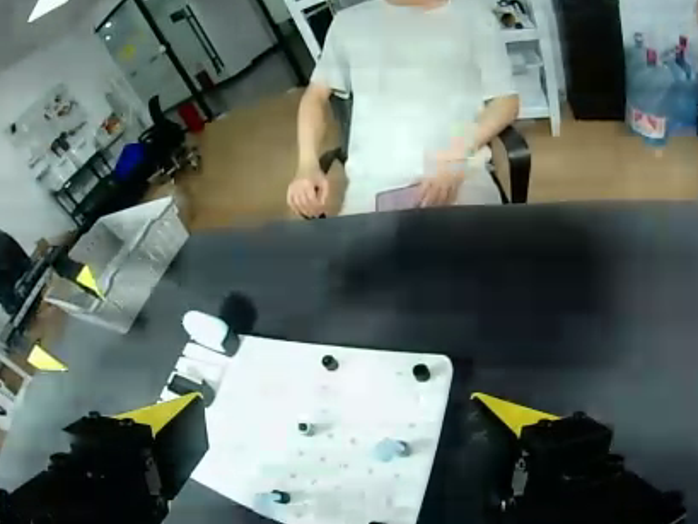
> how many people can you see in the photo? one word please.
one
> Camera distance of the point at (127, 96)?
3.99 m.
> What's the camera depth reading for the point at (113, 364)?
0.44 m.
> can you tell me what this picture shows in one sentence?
two black and yellow grippers reach over a dark table with a white board holding small objects, while a person in a white t-shirt sits across from them.
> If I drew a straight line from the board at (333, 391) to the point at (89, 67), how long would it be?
5.42 m.
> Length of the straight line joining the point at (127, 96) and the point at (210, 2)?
1.79 m.
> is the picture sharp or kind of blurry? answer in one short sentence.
it's a bit soft and blurry, with fine details smeared.
